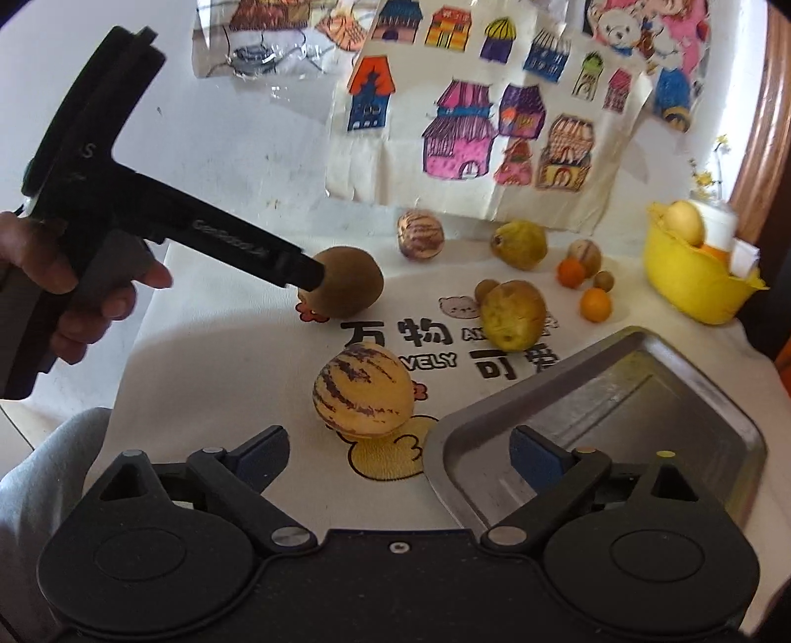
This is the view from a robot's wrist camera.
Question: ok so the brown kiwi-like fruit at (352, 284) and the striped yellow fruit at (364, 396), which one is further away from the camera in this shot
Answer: the brown kiwi-like fruit

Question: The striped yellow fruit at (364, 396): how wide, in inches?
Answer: 2.0 inches

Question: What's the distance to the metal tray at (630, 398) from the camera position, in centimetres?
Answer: 26.4 centimetres

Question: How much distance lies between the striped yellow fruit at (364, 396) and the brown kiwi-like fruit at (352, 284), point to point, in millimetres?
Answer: 112 millimetres

